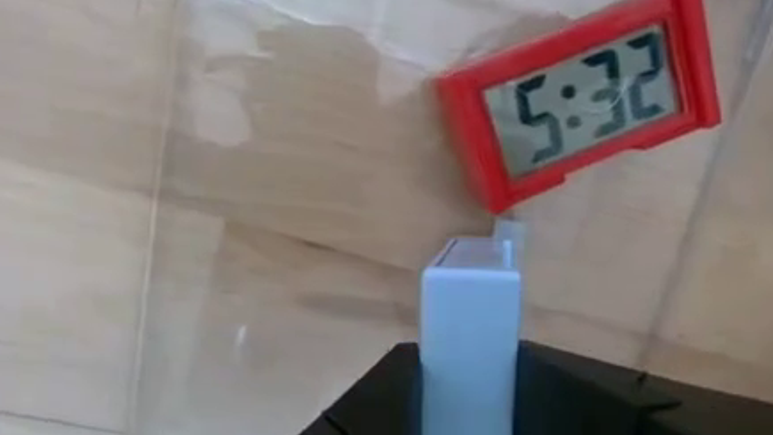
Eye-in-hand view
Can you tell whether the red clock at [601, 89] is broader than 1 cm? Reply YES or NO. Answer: YES
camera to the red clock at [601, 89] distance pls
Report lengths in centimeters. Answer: 14 cm
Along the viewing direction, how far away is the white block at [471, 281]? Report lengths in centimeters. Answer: 9 cm
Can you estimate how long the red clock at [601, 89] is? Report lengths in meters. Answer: 0.06 m
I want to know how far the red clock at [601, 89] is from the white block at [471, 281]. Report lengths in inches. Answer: 3 in
